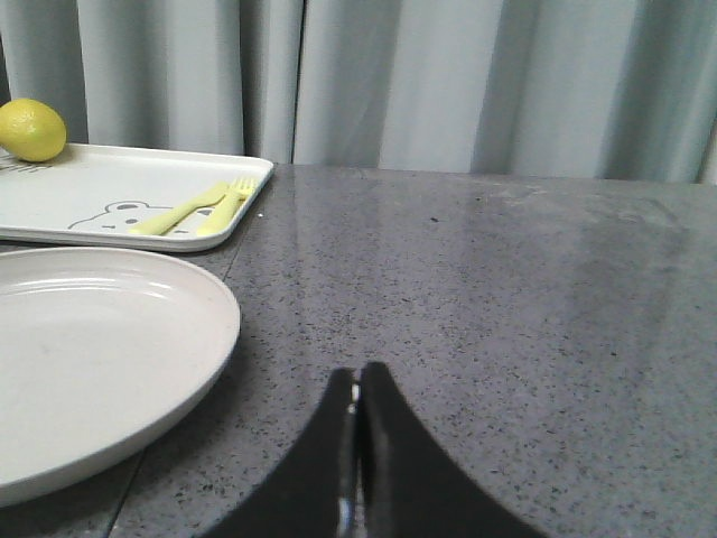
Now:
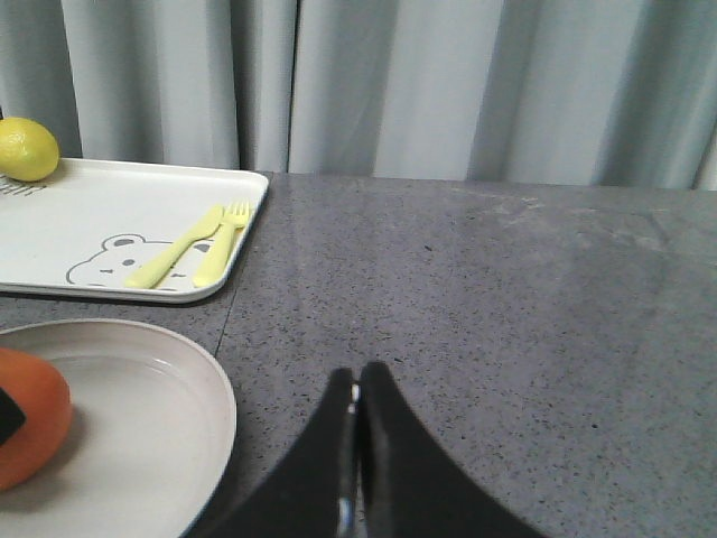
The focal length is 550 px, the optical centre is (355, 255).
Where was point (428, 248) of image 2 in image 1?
[434, 219]
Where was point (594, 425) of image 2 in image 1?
[613, 352]
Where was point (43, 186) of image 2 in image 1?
[48, 166]
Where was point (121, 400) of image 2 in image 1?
[119, 322]
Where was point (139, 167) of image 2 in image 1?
[146, 152]
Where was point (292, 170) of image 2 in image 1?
[297, 162]
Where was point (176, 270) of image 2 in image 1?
[179, 228]
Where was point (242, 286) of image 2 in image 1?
[246, 242]
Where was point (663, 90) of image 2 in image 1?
[662, 84]
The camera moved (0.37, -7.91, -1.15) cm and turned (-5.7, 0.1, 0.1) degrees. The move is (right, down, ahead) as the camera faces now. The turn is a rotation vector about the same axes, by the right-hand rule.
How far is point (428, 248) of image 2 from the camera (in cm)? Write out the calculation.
Match in image 1: (434, 219)
Lens distortion: small
Corrected for the turn = (434, 219) rotated by (5.7, -0.1, -0.1) degrees = (434, 163)
Shift in y = 163 - 248 = -85 px
Pixels from centre = 163 - 255 = -92 px
Depth = (focal length · move down - pixels from centre · move ahead) / shift = (550 · (-7.91) - (-92) · (-1.15)) / (-85) = (-4350.5 - 105.8) / (-85) = -4456.3 / (-85) = 52.4 cm
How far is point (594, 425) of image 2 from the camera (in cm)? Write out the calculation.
Match in image 1: (613, 352)
Lens distortion: small
Corrected for the turn = (613, 352) rotated by (5.7, -0.1, -0.1) degrees = (609, 296)
Shift in y = 296 - 425 = -129 px
Pixels from centre = 296 - 255 = 41 px
Depth = (focal length · move down - pixels from centre · move ahead) / shift = (550 · (-7.91) - 41 · (-1.15)) / (-129) = (-4350.5 - (-47.15)) / (-129) = -4303.35 / (-129) = 33.4 cm
